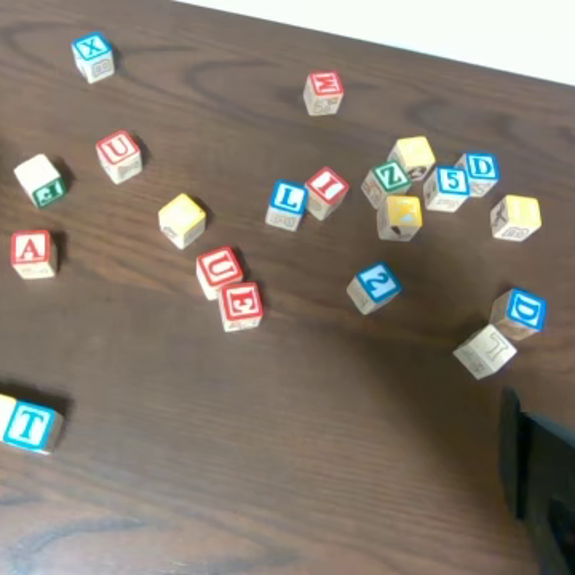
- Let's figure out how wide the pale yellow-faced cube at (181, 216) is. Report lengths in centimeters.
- The pale yellow-faced cube at (181, 216): about 3.7 cm.
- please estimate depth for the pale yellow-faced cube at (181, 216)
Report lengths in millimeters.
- Approximately 447 mm.
